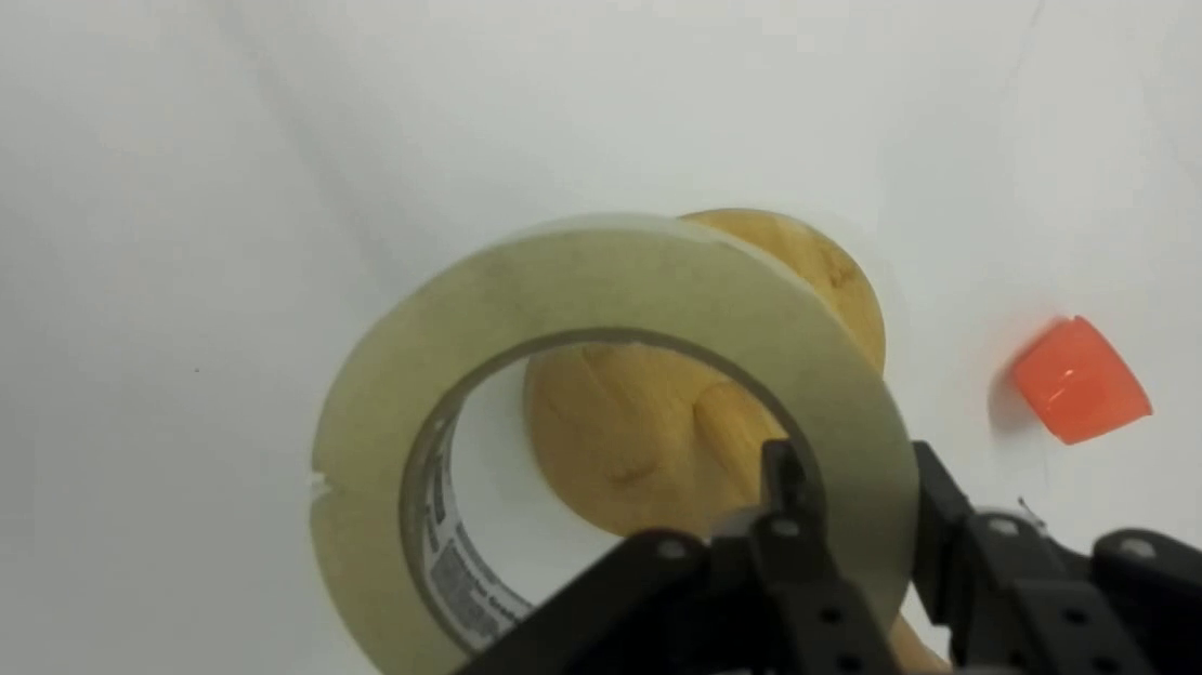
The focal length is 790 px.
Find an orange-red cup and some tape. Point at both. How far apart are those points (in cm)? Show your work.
Orange-red cup: pixel (1070, 374), depth ≈ 37.5 cm
Tape: pixel (652, 279), depth ≈ 13.1 cm
Gap across the image ≈ 18.4 cm
Depth gap = 37.5 − 13.1 = 24.4 cm
Straight-line distance = √(gap across the image² + depth gap²) = √(18.4² + 24.4²) = 30.6 cm
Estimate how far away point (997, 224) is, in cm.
35.6
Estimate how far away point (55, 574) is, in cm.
29.9
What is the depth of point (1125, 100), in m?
0.341
